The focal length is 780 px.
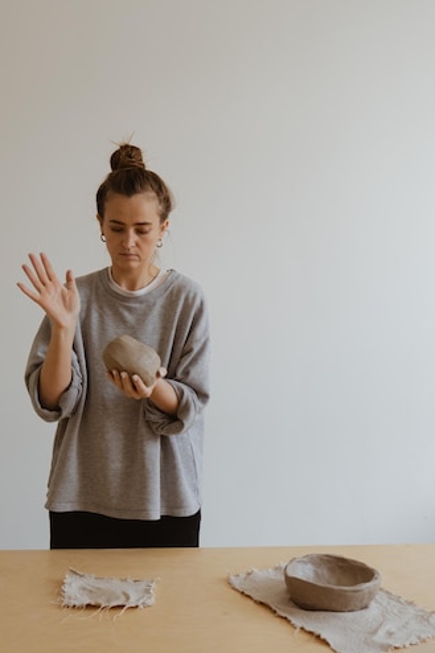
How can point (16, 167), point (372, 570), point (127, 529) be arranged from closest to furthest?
1. point (372, 570)
2. point (127, 529)
3. point (16, 167)

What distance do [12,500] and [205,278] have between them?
113cm

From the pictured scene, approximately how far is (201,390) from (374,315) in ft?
5.07

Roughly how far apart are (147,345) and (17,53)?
1717mm

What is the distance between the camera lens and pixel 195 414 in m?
1.73

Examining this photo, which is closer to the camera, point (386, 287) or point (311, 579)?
point (311, 579)

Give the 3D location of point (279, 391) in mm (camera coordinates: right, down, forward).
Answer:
(245, 258, 3111)

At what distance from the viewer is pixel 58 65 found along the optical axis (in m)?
2.97

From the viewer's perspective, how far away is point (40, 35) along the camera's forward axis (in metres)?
2.96

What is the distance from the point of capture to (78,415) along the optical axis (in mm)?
1808

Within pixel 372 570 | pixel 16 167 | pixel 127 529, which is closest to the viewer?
pixel 372 570

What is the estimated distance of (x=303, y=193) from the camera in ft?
10.2

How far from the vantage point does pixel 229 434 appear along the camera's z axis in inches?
121

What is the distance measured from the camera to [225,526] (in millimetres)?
3093

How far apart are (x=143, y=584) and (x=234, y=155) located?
1990 mm

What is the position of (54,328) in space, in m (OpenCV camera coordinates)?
(-0.36, 0.00, 1.74)

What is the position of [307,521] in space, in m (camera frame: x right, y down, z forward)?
(0.36, 0.77, 3.15)

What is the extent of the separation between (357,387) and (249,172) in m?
0.96

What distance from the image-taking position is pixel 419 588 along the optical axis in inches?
58.1

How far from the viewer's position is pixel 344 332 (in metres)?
3.16

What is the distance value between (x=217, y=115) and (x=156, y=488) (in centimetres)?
176

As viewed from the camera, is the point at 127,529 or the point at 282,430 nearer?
the point at 127,529

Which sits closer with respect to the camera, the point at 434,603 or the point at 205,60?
the point at 434,603
